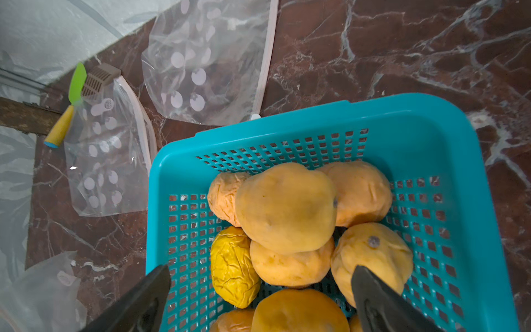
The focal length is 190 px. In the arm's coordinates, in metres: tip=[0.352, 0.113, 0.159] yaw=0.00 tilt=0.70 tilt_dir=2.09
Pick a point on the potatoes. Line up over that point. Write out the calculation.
Potatoes: pixel (287, 207)
Where the gripper would land: (286, 247)
Offset right in the image ≈ 0.003 m
Offset up in the image ≈ 0.029 m
Image right, in the arm's axes = (cos(yaw), sin(yaw)) = (cos(0.00), sin(0.00)) = (1.000, 0.000)
Image up, in the arm's axes = (-sin(yaw), cos(yaw)) = (0.000, 1.000)
Move = offset right × image right + offset up × image up = 0.003 × (1.000, 0.000) + 0.029 × (0.000, 1.000) = (0.003, 0.029) m
New position = tip + move = (0.352, 0.113) + (0.003, 0.029) = (0.355, 0.142) m
Distance to move = √(0.003² + 0.029²) = 0.029 m
Lined up before the move (within 0.02 m)? 0.029 ≥ 0.02, so no
